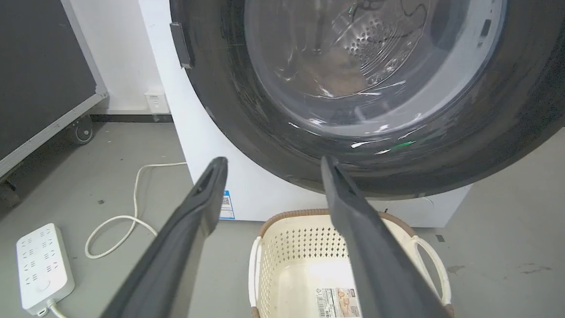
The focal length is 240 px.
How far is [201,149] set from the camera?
0.480m

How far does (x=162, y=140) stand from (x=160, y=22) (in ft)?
2.448

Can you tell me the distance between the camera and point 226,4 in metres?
0.311

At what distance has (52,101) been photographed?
774 mm

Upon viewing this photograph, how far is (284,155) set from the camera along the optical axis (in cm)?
42.8

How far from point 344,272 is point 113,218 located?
0.649 meters

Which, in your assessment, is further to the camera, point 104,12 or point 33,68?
point 104,12

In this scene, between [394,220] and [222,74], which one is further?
[394,220]

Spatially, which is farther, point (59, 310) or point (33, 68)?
point (33, 68)

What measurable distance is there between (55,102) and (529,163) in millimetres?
1695

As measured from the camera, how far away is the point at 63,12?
2.526 ft

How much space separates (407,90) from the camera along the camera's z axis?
395 mm

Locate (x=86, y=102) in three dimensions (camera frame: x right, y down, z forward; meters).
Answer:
(-0.802, -0.229, 0.919)

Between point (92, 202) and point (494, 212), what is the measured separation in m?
1.204

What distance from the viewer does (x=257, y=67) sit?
38.1cm

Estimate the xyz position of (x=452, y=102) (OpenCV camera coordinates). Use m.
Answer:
(0.259, -0.085, 0.353)

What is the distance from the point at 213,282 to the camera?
1.747 ft

